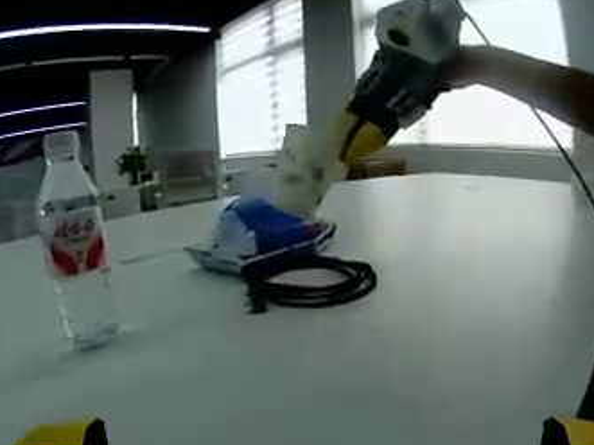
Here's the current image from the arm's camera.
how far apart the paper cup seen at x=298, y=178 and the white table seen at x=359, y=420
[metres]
~0.25 m
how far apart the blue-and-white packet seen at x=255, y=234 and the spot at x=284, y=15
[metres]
~4.14 m
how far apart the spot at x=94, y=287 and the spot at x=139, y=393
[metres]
~0.10 m
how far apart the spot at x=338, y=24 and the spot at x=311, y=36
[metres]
~0.40 m
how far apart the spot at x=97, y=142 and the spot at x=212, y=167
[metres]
~3.50 m
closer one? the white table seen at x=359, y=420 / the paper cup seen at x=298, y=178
the white table
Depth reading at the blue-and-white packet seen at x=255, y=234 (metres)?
~0.46 m
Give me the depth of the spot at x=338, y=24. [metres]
~3.24 m
